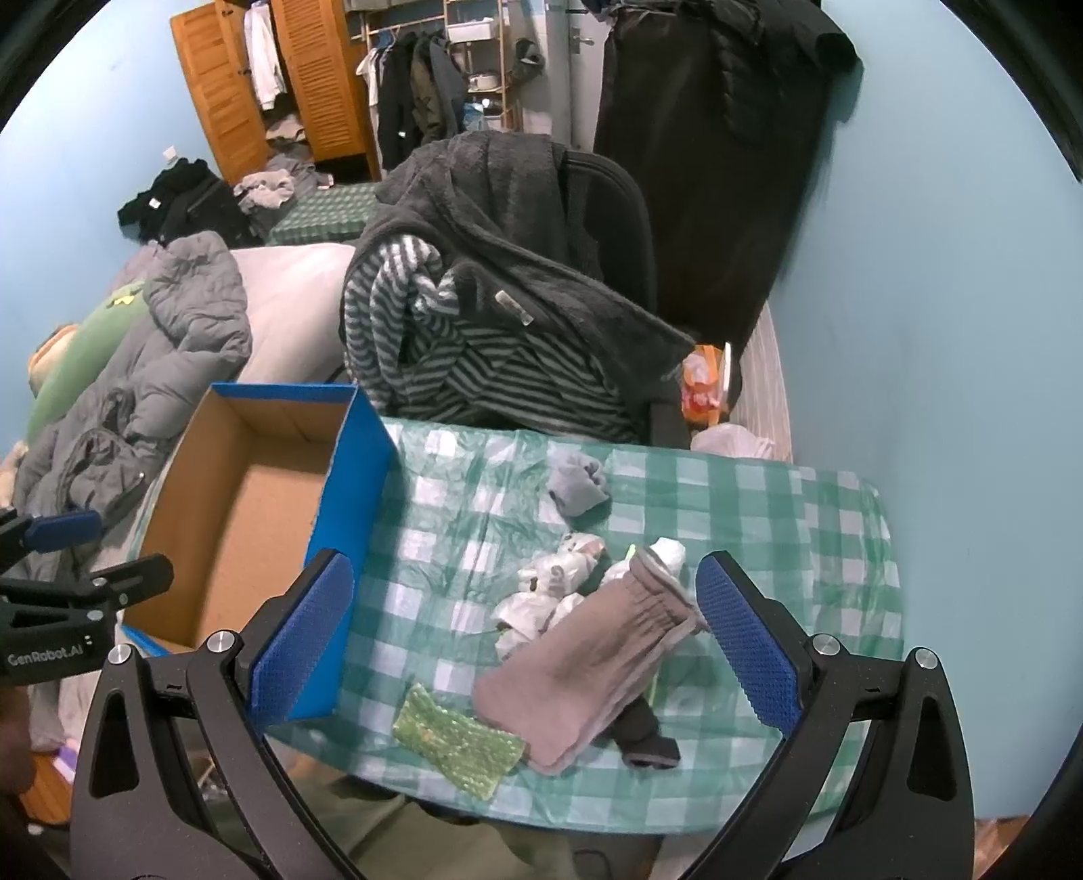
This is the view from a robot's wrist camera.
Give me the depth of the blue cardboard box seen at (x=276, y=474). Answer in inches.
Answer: I'd say 17.7 inches.
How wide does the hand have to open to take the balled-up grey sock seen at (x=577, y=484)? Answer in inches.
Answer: It measures about 2.2 inches.
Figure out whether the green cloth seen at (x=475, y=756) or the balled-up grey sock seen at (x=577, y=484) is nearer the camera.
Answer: The green cloth, I think.
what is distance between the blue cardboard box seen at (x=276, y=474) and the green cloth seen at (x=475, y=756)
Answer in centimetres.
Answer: My estimate is 38.7 centimetres.
